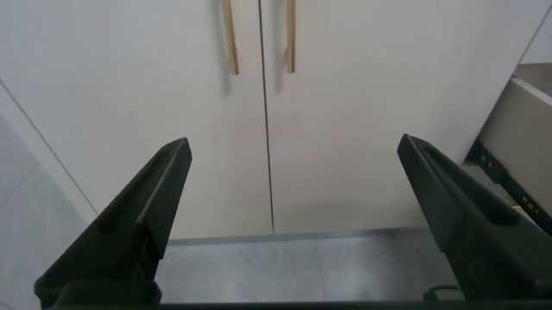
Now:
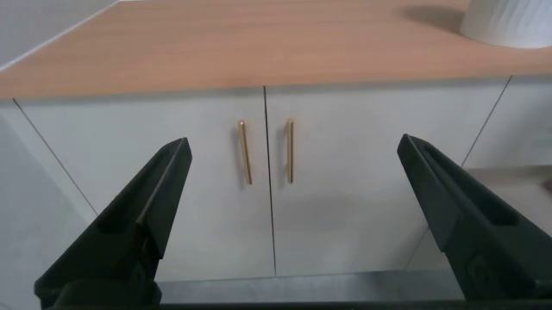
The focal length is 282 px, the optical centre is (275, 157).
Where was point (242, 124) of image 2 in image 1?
out of view
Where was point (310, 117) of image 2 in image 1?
out of view
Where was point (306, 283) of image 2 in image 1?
[309, 248]
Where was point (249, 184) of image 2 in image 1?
[236, 75]
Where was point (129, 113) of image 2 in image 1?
out of view
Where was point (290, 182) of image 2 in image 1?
[290, 73]
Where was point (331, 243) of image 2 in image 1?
[342, 183]
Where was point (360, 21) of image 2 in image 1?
out of view
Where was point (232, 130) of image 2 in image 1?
out of view
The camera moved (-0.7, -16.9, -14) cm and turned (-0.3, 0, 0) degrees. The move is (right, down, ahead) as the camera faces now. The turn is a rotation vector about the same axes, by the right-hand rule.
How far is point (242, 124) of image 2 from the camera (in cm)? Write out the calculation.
In image 1: out of view, so can't triangulate
Estimated depth ≈ 44.7 cm
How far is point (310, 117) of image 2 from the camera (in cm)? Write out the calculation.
In image 1: out of view, so can't triangulate
Estimated depth ≈ 45.1 cm
